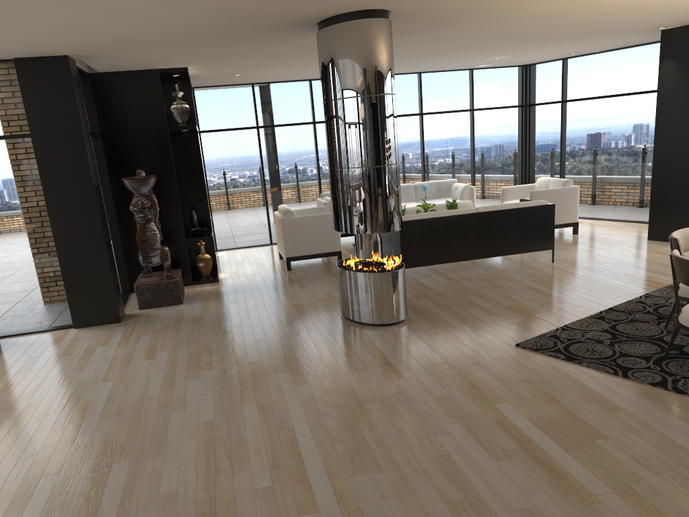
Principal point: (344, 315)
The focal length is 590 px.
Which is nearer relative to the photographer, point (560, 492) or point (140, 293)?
point (560, 492)

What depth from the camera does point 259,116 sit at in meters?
10.2

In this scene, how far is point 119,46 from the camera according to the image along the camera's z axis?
18.3 feet

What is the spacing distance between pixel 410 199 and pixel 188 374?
6845 mm

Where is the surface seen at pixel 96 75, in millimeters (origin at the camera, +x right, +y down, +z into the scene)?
(-2980, -2888, 7139)

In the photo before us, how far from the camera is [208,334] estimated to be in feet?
19.3

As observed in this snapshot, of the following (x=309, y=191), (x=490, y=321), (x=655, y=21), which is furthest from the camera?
(x=309, y=191)

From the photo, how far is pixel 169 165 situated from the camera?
7.58 metres

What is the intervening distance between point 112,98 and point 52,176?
174 cm

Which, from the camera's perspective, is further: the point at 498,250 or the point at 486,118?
the point at 486,118

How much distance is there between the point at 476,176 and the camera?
11.3 m

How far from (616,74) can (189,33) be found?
736 centimetres

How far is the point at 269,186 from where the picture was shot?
414 inches

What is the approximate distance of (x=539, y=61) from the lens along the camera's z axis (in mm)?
10480

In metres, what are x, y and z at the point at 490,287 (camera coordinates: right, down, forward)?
(1.64, -0.31, 6.69)

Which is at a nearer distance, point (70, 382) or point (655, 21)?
point (70, 382)

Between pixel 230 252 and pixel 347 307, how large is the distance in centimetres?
503

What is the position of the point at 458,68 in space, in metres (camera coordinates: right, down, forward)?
(2.00, -4.34, 10.43)

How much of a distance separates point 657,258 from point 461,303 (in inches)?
118

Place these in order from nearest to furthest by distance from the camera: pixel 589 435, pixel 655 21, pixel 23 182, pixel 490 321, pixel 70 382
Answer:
pixel 589 435
pixel 70 382
pixel 490 321
pixel 23 182
pixel 655 21

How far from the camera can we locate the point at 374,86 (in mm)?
5025

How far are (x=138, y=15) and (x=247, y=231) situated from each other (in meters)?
6.30

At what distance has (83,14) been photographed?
4.20m
